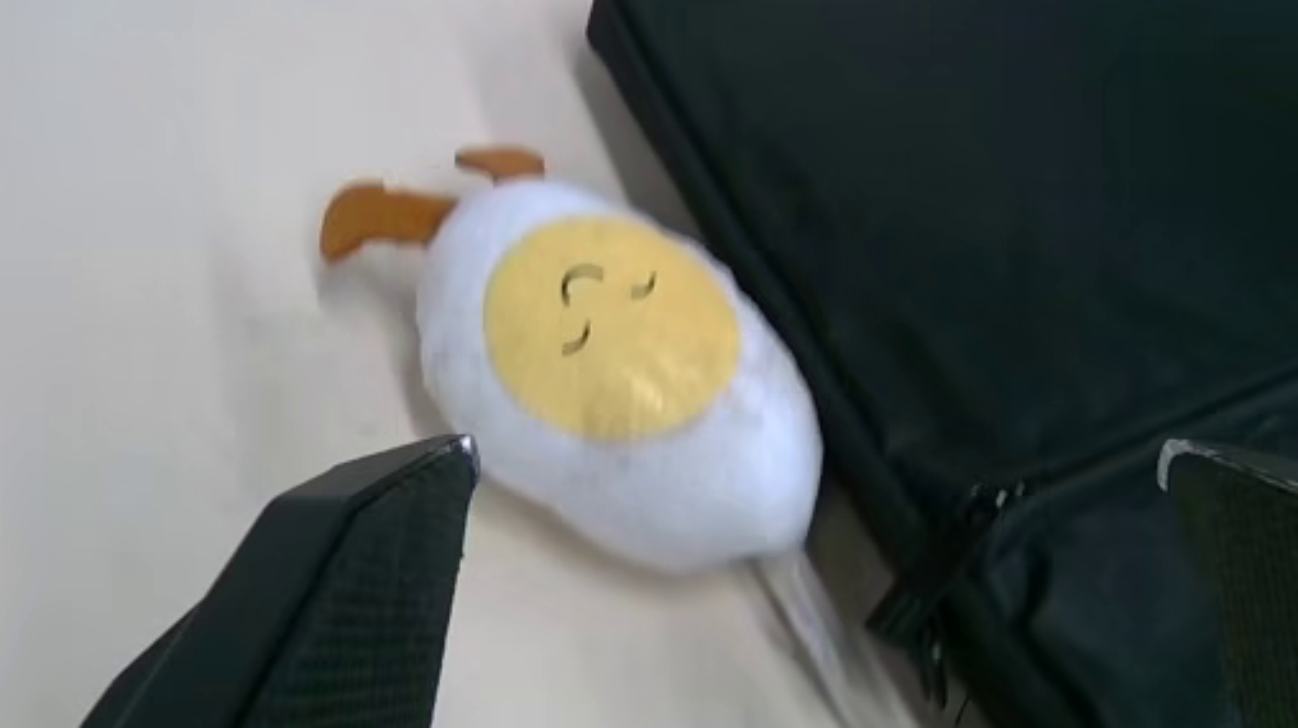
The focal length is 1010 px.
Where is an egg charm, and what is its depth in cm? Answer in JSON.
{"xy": [619, 384], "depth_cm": 17.7}
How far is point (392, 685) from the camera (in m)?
0.079
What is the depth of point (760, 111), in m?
0.256
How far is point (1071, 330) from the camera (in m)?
0.213
